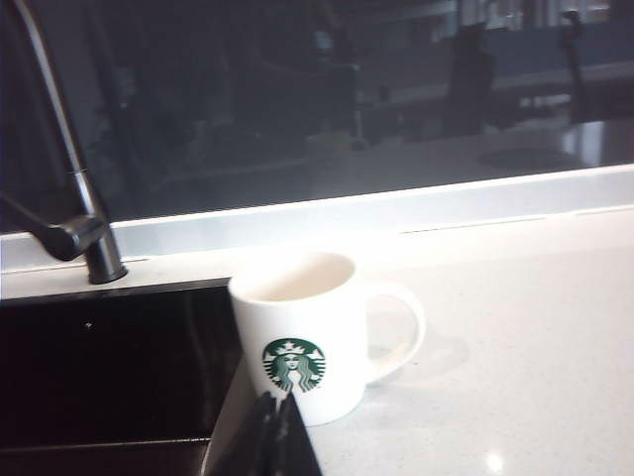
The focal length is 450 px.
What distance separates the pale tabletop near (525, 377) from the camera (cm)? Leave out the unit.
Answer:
30.8
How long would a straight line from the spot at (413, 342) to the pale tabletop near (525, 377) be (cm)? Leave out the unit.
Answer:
8.4
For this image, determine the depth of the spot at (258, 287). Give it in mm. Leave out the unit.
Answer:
318
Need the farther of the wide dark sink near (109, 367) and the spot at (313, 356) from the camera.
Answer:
wide dark sink near (109, 367)
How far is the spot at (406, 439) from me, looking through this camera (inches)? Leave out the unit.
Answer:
10.6
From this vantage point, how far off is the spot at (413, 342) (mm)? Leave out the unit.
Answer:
296
